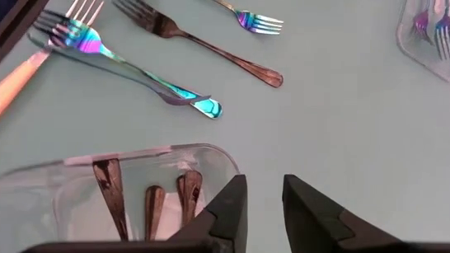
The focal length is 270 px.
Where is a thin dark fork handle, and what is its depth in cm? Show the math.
Location: (269, 77)
Endpoints: (181, 32), (282, 82)
Span in pixels = sqrt((282 - 181)^2 + (82 - 32)^2) = 113 px
Real span: about 13.6 cm
Depth = focal length * real span / span in pixels = 270 * 13.6 / 113 = 32.5 cm
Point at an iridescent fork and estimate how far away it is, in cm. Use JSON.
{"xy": [70, 33], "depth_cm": 25.7}
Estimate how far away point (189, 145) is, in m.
0.30
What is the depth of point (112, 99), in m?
0.28
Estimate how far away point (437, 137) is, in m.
0.43
